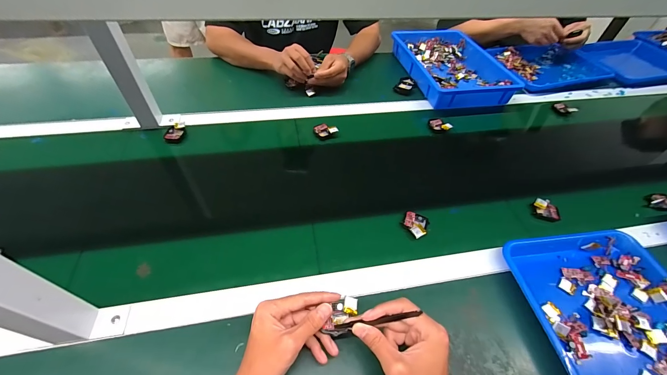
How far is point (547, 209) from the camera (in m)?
0.54
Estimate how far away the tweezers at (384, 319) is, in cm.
32.3
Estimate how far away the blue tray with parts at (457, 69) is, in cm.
85.5
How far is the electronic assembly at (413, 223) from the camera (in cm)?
50.3
